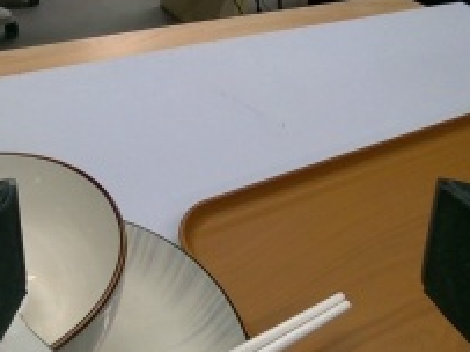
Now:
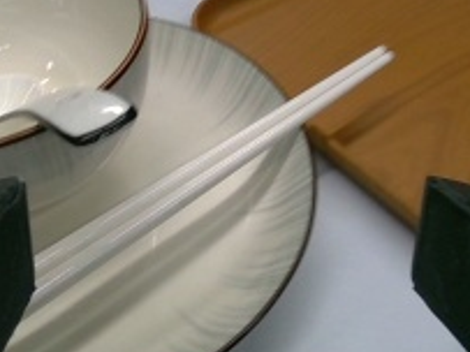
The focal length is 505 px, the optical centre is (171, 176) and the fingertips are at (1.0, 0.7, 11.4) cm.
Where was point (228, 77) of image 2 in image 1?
[199, 297]
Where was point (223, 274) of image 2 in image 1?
out of view
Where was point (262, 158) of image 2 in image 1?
out of view
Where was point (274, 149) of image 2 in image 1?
out of view
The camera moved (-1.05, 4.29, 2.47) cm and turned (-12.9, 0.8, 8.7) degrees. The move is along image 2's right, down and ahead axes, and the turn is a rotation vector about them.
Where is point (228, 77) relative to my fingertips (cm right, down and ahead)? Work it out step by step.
Match in image 1: (199, 297)
Lens distortion: small
Without the rotation = (199, 297) rotated by (12.9, -0.8, -8.7) degrees = (200, 177)
Disparity in y = 177 - 77 = 100 px
Pixels from centre = 177 - 176 = 1 px
Depth = (focal length × move down - pixels from centre × move ahead) / disparity = (505 × 4.29 - 1 × 2.47) / 100 = (2166.45 - 2.47) / 100 = 2163.98 / 100 = 21.6 cm
Right of the camera = (x - centre x) × depth / focal length = (228 - 171) × 21.6 / 505 = 2.4 cm
Down from the camera = (y - centre y) × depth / focal length = (77 - 176) × 21.6 / 505 = -4.2 cm
Offset = (right, down, depth) - fingertips = (2.4, -4.2, 21.6) - (1.0, 0.7, 11.4) = (1.4, -4.9, 10.2) cm
Would closing now pinch that exact spot? no
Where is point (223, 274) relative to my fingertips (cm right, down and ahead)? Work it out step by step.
Match in image 1: out of view, so can't triangulate
Estimated depth ≈ 17.3 cm
Right of the camera = (x - centre x) × depth / focal length = (223 - 171) × 17.3 / 505 = 1.8 cm
Down from the camera = (y - centre y) × depth / focal length = (274 - 176) × 17.3 / 505 = 3.4 cm
Offset = (right, down, depth) - fingertips = (1.8, 3.4, 17.3) - (1.0, 0.7, 11.4) = (0.8, 2.7, 5.9) cm
Would closing now pinch that exact spot? no
